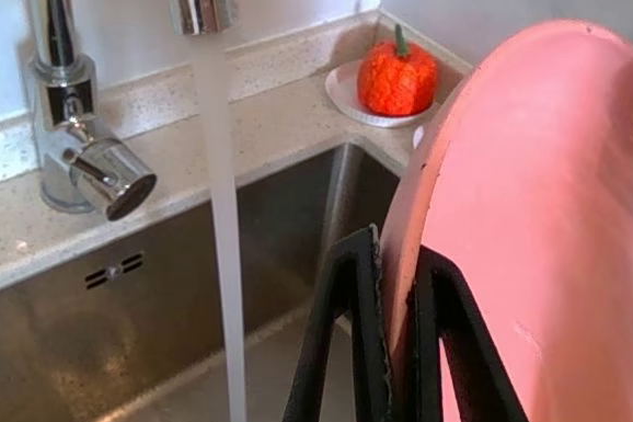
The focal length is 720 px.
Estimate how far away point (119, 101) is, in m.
0.596
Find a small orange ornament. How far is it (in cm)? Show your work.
Pixel: (399, 65)
Edges: (369, 110), (426, 50)
Apparent span = sqrt((426 - 369)^2 + (110 - 50)^2) = 83 px
Actual span: about 7.6 cm
Distance from the camera = focal length * actual span / apparent span = 720 * 7.6 / 83 = 65.9 cm
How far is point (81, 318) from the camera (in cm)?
58.9
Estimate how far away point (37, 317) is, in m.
0.554
